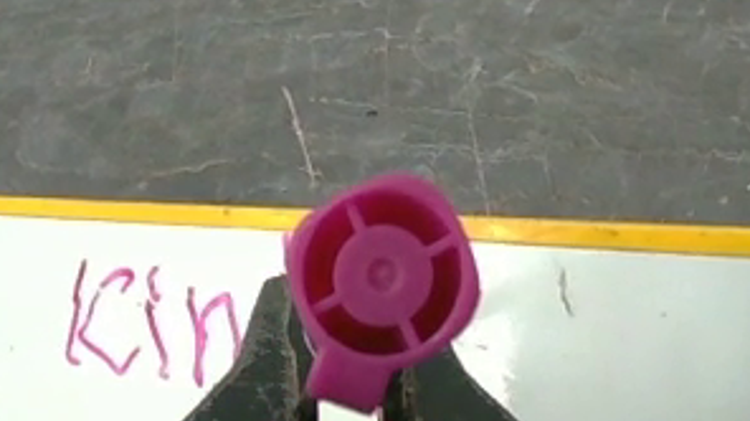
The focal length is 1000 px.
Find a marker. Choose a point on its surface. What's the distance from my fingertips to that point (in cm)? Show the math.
Where the fingertips would meet: at (352, 309), depth ≈ 14.9 cm
Marker: at (378, 290), depth ≈ 8.8 cm
Ahead = object depth - fingertip depth = 8.8 - 14.9 = -6.1 cm
Right of the fingertips ≈ 0.3 cm
Down from the fingertips ≈ -0.9 cm
Straight-line distance = sqrt(ahead^2 + right^2 + down^2) = sqrt((-6.1)^2 + 0.3^2 + (-0.9)^2) = 6.2 cm
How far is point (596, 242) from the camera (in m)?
0.210
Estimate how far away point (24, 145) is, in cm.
56.5
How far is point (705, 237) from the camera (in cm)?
19.9
